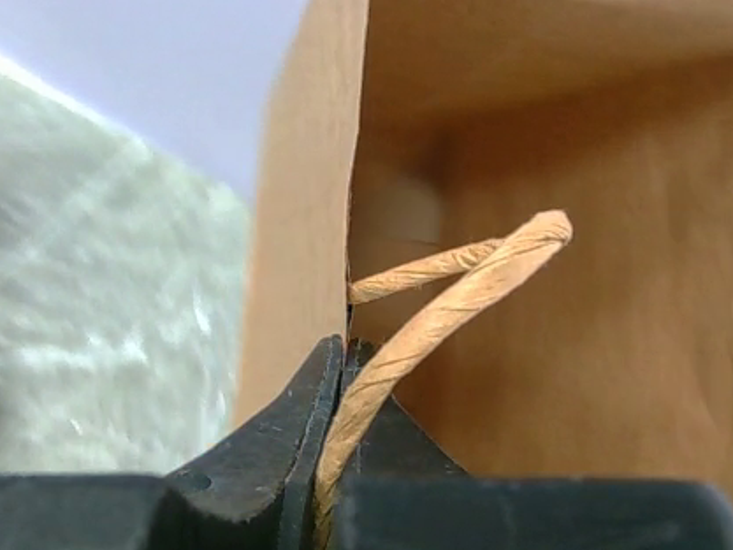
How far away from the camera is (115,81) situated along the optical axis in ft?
2.042

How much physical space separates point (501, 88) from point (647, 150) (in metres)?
0.062

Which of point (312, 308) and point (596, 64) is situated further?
point (596, 64)

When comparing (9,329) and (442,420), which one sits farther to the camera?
(9,329)

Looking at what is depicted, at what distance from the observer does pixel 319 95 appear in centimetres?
17.8

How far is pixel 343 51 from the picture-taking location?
157mm

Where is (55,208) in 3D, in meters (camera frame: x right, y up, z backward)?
(-0.276, 0.059, -0.611)

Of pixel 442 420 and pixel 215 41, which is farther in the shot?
pixel 215 41

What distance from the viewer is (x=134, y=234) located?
63.8 centimetres

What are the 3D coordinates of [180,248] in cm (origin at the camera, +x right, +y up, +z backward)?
(-17.6, 2.5, -65.5)

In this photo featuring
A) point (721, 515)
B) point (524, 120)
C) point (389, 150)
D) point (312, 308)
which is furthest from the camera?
point (389, 150)

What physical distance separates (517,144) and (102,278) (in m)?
0.446

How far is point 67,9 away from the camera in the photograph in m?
0.565

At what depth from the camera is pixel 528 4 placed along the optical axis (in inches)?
8.50

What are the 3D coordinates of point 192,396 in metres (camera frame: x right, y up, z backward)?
(-0.153, -0.107, -0.609)

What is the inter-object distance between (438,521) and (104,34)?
0.626 m

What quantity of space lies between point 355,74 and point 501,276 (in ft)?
0.226

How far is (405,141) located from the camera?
0.311 metres

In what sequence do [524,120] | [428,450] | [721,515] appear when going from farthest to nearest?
[524,120] > [428,450] > [721,515]

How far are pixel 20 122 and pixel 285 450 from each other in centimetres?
63.9

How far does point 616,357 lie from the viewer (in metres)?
0.237

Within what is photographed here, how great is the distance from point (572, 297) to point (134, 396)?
0.439m

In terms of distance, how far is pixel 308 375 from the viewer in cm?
11.8
